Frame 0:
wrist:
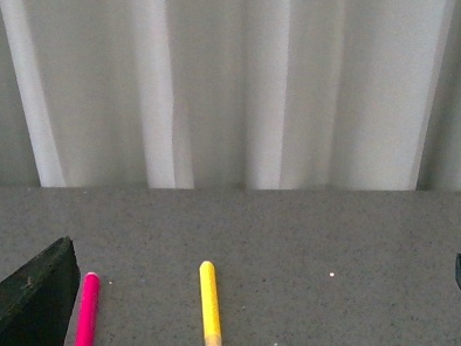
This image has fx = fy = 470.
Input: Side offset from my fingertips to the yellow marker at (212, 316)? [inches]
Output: left by 0.7 inches
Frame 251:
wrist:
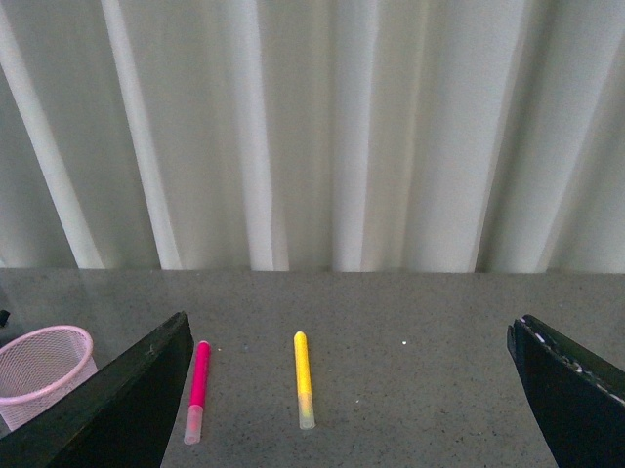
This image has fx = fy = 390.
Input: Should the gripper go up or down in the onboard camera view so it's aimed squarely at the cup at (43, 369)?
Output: down
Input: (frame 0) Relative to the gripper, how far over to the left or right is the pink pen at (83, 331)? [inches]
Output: left by 5.4 inches
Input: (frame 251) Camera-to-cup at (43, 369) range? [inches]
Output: 15.2 inches
